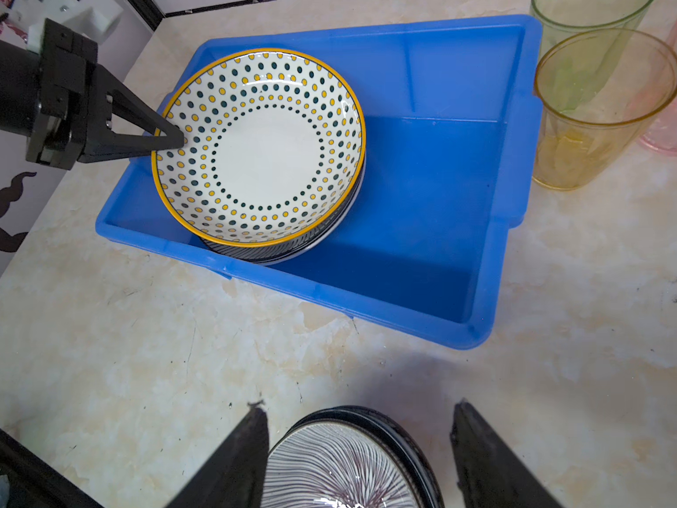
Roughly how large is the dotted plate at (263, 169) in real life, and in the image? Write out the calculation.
True size: about 19.8 cm
Edges: (256, 49), (260, 246)
Size in pixels = sqrt((260 - 256)^2 + (246 - 49)^2) = 197 px
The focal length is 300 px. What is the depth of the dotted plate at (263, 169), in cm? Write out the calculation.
Distance = focal length * true size / size in pixels = 300 * 19.8 / 197 = 30.2 cm
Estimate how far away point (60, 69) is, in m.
0.207
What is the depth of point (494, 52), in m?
0.251
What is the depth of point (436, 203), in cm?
29.7
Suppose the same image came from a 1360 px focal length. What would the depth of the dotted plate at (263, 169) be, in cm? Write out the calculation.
Distance = focal length * true size / size in pixels = 1360 * 19.8 / 197 = 136.7 cm
